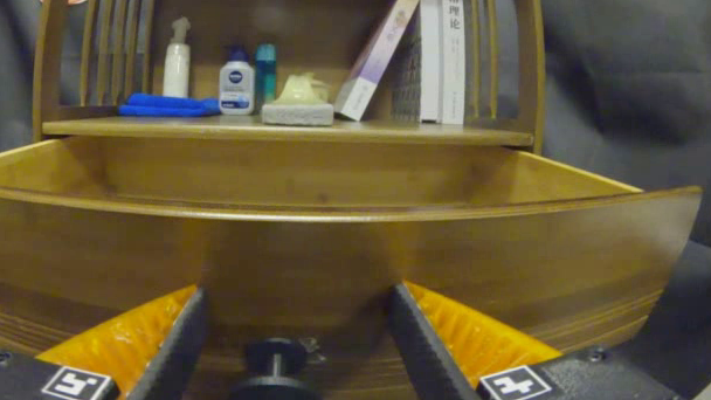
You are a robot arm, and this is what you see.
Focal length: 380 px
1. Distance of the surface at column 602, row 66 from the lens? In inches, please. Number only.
27.4
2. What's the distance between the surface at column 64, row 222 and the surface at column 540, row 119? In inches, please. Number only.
16.6
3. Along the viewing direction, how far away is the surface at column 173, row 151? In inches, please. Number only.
15.3
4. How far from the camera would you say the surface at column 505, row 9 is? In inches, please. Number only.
36.3
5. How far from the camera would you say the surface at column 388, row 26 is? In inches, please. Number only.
19.1
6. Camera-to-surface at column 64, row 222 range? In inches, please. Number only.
5.1
